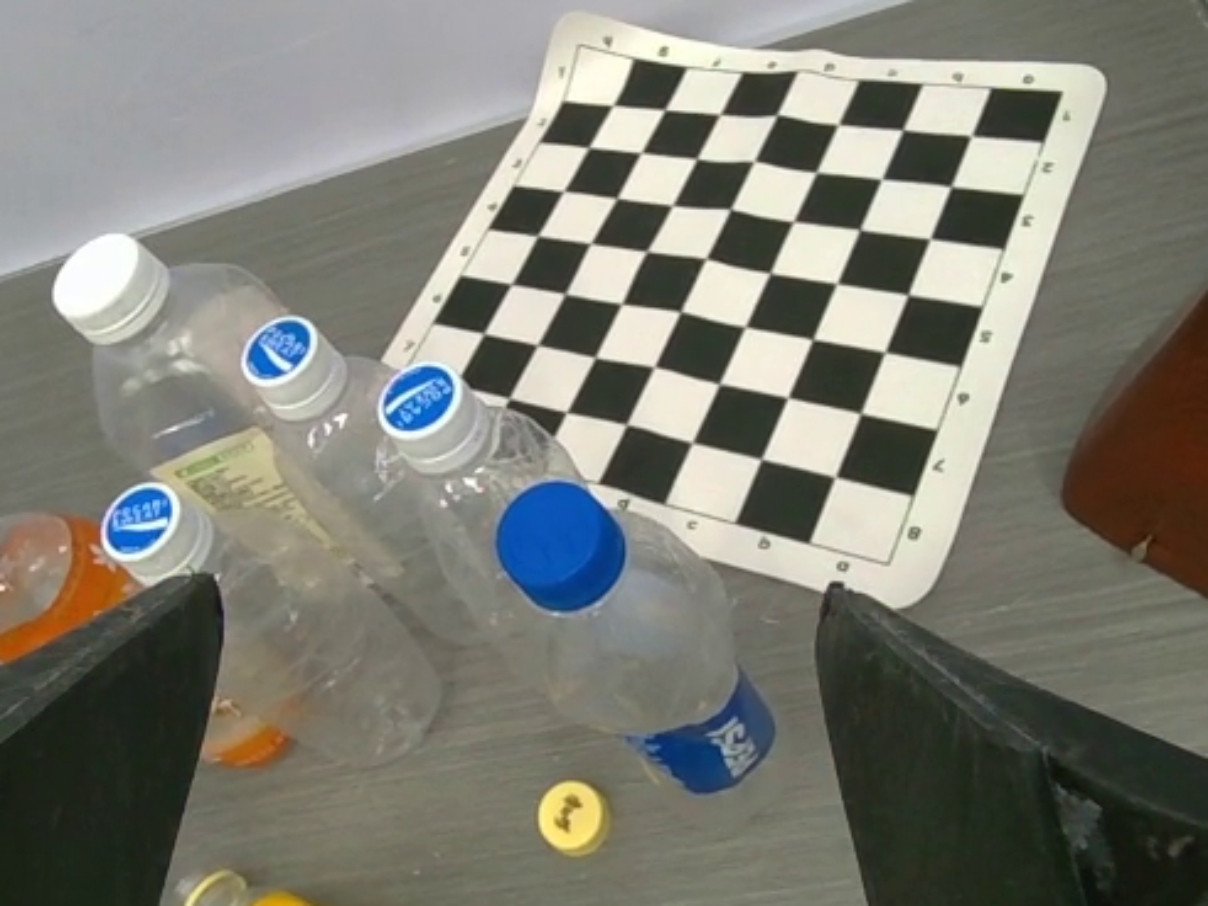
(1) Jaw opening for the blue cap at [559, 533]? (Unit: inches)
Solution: Maybe 1.3 in.
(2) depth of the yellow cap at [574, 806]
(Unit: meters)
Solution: 0.464 m.
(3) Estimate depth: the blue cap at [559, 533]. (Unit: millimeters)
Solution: That's 267 mm.
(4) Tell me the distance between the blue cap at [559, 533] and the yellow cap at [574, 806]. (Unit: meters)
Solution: approx 0.235 m
